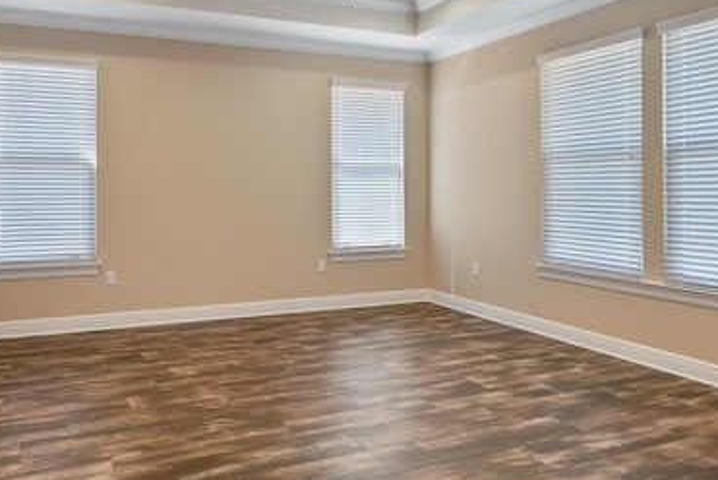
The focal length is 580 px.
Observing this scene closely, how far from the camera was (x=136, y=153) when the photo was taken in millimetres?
4909

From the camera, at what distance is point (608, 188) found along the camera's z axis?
4.78m

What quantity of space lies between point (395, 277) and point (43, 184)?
12.1ft

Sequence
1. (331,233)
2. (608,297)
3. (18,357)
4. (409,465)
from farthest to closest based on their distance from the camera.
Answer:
(331,233)
(608,297)
(18,357)
(409,465)

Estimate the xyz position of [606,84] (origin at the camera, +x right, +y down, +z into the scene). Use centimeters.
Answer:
(187, -122, 470)

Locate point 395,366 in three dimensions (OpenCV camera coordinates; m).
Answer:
(0.22, 0.87, 4.29)

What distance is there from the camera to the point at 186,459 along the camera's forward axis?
274 cm

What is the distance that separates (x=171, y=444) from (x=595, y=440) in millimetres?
2132

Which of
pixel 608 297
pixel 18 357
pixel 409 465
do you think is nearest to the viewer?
pixel 409 465

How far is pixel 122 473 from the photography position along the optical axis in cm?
258

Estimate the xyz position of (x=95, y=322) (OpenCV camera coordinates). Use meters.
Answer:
(-2.32, 0.73, 4.88)

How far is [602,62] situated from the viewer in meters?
4.71

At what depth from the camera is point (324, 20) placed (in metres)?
5.07

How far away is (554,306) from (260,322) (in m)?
2.55

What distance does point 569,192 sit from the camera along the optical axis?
507cm

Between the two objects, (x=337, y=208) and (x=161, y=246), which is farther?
(x=337, y=208)

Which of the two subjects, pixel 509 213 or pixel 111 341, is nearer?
pixel 111 341

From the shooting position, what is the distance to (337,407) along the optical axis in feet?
11.5

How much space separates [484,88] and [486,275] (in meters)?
1.82

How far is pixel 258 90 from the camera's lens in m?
5.43

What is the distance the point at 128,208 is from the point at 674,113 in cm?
429

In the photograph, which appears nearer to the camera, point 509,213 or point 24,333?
point 24,333

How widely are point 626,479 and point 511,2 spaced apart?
3453 millimetres
